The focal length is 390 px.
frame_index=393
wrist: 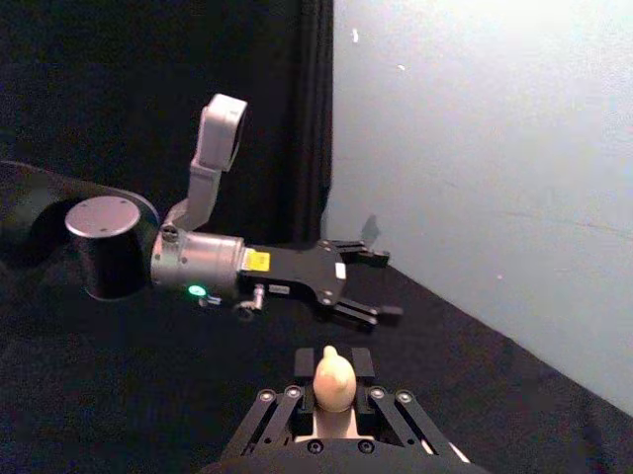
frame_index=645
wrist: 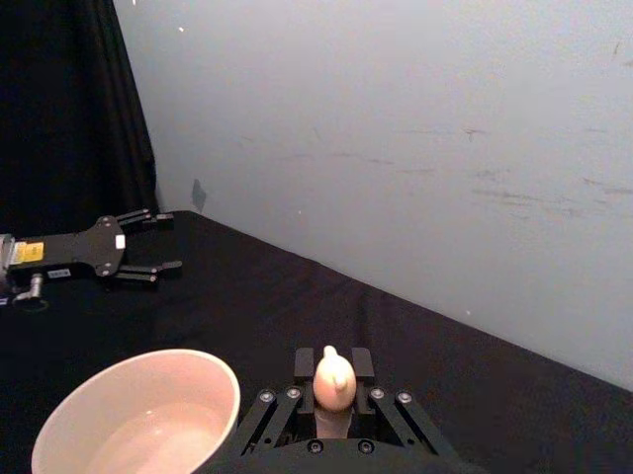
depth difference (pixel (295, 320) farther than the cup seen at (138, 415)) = 161 millimeters
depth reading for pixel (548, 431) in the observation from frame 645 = 315 millimeters
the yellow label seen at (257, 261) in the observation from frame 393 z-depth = 360 millimeters
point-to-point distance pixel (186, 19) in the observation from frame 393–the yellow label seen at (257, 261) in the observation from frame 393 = 699 millimeters
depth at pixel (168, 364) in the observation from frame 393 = 429 millimeters
